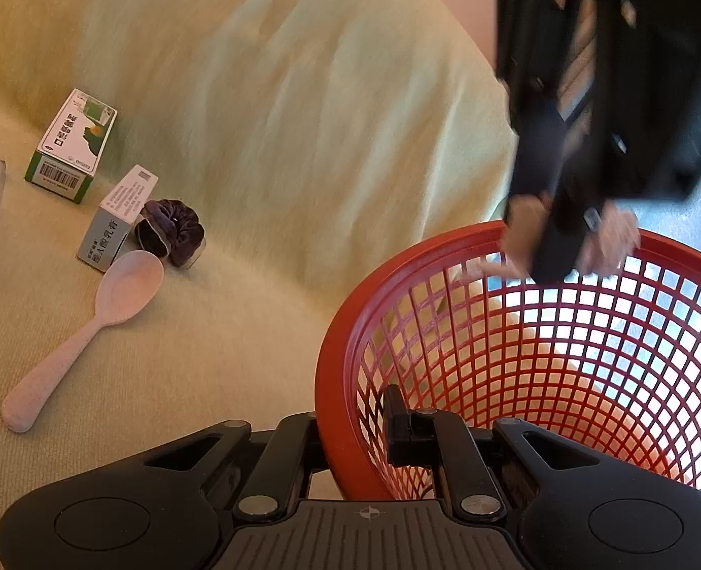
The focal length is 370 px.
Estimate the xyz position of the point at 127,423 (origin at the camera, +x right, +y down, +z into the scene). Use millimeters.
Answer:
(-97, 60, 131)

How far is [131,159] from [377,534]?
0.373 m

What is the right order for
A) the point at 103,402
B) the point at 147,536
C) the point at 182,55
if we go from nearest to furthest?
the point at 147,536 → the point at 103,402 → the point at 182,55

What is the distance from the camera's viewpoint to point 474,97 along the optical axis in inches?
16.17

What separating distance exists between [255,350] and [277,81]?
0.883 feet

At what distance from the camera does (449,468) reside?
2.42 inches

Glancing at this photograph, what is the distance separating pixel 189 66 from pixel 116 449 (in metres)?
0.333

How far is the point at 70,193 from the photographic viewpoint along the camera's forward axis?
21.3cm

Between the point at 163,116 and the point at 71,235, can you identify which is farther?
the point at 163,116

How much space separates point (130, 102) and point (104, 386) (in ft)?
0.938

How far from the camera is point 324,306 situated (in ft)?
1.492

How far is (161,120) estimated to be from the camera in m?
0.300

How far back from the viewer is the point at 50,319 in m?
0.133

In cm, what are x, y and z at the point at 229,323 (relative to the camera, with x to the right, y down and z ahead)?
(-9.2, 2.9, 26.7)

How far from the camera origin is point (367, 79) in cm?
37.7

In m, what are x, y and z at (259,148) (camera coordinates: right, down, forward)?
(-0.097, -0.144, 0.362)

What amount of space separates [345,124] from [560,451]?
1.318 ft

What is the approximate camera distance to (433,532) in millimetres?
45

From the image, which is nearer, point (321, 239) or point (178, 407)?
point (178, 407)

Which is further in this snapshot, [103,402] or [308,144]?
[308,144]

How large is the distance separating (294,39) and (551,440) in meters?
0.396

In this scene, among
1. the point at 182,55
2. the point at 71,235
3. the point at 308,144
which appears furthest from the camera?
the point at 308,144

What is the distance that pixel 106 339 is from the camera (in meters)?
0.158
